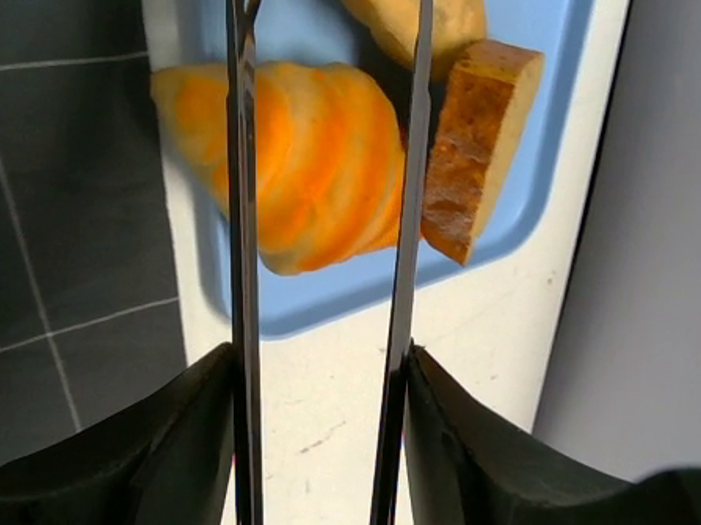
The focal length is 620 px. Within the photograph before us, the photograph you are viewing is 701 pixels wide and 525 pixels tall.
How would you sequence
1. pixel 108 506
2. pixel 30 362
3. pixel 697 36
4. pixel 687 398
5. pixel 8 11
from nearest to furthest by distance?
1. pixel 108 506
2. pixel 8 11
3. pixel 30 362
4. pixel 697 36
5. pixel 687 398

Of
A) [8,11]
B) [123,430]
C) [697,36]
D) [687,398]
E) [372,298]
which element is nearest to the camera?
[123,430]

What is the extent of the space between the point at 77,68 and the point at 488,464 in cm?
18.8

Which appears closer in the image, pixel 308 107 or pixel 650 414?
pixel 308 107

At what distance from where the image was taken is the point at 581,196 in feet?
1.40

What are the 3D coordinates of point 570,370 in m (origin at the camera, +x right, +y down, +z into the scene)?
(0.181, 0.089, 0.504)

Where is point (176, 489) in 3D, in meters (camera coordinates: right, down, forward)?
(-0.026, 0.034, 0.090)

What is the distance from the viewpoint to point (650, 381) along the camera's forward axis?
44.7 centimetres

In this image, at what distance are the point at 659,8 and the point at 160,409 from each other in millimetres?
411

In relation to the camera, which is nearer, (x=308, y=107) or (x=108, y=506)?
(x=108, y=506)

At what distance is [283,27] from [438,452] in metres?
0.19

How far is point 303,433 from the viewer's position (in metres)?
0.35

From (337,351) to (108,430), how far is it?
252 mm

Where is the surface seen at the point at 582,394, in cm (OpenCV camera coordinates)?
(18.9, 10.8, 49.7)

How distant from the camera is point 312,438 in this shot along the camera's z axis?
1.163 feet

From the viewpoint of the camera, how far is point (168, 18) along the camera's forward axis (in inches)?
8.41

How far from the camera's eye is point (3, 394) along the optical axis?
0.749 feet

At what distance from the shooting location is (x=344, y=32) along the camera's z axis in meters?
0.26

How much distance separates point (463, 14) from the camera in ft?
0.80

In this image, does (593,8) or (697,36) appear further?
(697,36)

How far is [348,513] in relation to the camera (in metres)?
0.41

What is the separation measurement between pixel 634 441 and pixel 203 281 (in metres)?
0.37

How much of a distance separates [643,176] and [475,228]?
23.5cm
